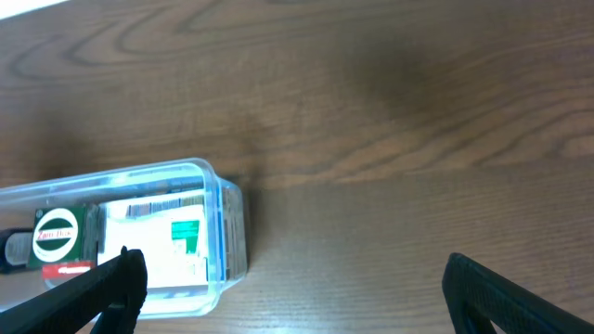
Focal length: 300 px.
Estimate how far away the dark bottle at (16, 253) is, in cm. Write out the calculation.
Actual span ≈ 4.6 cm
Endpoints: (16, 228), (16, 269)
Apparent span = 269 - 228 = 41 px
Distance = focal length * actual span / apparent span = 300 * 4.6 / 41 = 33.7 cm
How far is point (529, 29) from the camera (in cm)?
31.8
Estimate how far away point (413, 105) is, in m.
0.331
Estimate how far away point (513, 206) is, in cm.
29.1
